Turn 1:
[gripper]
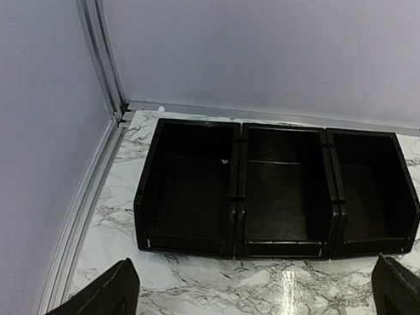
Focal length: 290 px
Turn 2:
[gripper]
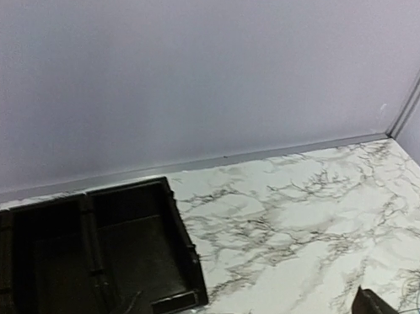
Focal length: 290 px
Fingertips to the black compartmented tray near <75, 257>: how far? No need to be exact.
My estimate: 37 cm.
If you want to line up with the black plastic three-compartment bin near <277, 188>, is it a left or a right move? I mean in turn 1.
right
